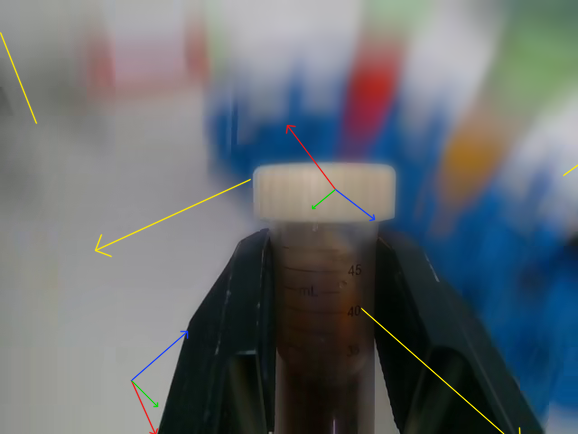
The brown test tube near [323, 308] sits 8 centimetres from the camera.
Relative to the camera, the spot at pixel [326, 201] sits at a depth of 7 centimetres.
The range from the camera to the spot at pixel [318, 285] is 8 centimetres.
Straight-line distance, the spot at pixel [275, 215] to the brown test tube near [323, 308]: 2 centimetres.
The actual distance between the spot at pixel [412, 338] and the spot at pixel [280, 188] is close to 4 centimetres.
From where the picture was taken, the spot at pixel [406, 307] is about 7 centimetres away.
